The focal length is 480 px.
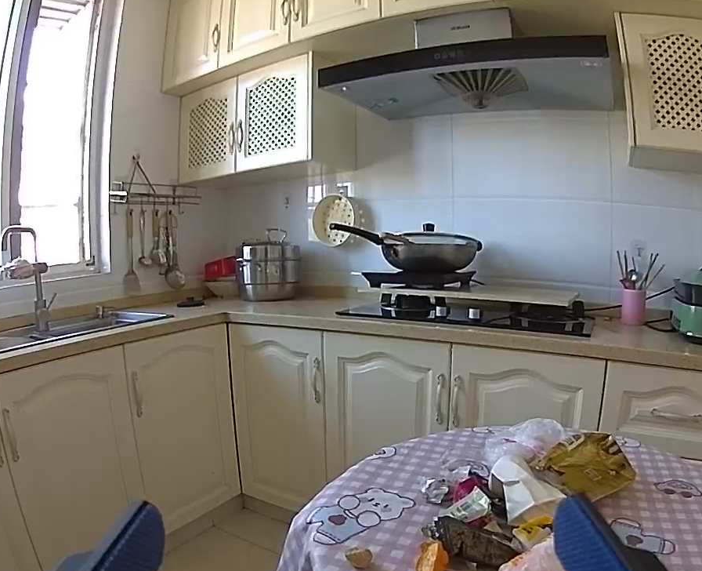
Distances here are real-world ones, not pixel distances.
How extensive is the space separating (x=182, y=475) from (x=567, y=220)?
1.616 m

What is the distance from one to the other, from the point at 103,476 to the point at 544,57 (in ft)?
5.637

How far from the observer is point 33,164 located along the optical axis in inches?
65.90

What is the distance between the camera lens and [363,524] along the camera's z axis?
480mm

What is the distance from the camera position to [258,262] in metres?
1.971

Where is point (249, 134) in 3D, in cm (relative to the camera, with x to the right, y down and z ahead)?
(-42.0, -64.3, 193.5)

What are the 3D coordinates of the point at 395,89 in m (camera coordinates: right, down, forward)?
(0.146, -0.674, 1.548)

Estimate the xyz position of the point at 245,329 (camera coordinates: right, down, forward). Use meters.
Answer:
(-0.364, 0.145, 1.639)

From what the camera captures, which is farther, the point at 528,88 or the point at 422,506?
the point at 528,88

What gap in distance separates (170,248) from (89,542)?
1352mm

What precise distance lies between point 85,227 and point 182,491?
1211 mm

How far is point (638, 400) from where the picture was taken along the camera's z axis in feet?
3.290

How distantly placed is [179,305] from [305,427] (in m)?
0.756

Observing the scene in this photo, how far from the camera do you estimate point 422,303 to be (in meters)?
1.550

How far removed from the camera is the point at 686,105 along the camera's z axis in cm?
109.5

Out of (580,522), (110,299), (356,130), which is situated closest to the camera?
(580,522)

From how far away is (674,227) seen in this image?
1396mm

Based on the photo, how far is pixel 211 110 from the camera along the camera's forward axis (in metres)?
2.043

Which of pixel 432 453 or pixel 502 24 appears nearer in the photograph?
pixel 432 453

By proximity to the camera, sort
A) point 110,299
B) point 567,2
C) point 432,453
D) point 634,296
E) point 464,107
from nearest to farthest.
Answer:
point 432,453
point 567,2
point 634,296
point 464,107
point 110,299

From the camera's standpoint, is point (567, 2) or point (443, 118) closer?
point (567, 2)

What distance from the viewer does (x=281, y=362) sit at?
61.58 inches

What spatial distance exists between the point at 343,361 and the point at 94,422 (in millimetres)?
767
